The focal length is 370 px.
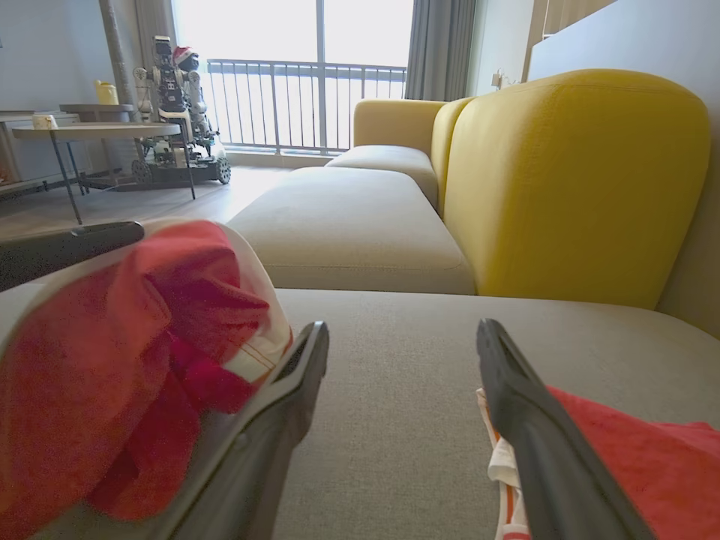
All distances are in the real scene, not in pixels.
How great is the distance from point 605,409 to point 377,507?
161 millimetres

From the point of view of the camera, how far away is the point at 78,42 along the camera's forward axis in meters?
2.620

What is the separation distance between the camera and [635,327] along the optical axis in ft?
1.398

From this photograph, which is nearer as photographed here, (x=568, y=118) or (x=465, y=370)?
(x=465, y=370)

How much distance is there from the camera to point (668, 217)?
0.513 m

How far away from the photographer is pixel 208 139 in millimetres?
2810

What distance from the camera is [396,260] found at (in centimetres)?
70.9

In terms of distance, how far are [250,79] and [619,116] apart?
3.634m

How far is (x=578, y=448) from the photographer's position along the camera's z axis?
0.060m

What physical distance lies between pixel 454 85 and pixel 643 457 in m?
3.478

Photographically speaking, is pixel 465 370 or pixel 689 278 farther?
pixel 689 278

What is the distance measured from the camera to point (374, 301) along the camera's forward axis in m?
0.460

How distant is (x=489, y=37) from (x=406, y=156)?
1.094 meters

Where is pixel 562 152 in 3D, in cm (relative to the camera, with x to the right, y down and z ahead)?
(30.4, -17.7, 53.4)

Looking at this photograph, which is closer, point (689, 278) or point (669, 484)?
point (669, 484)

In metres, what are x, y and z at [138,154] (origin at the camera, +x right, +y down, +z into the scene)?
(-1.631, -0.857, 2.886)

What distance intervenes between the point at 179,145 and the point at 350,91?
5.223ft

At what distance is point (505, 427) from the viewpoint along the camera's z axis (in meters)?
0.078

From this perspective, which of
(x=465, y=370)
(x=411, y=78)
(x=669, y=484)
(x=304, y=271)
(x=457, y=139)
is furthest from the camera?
(x=411, y=78)

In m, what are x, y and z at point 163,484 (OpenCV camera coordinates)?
(-0.113, 0.124, 0.222)

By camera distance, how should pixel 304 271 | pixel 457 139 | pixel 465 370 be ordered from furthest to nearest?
pixel 457 139, pixel 304 271, pixel 465 370

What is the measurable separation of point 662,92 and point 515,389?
62.7 centimetres

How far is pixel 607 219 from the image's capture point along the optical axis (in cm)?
54.1
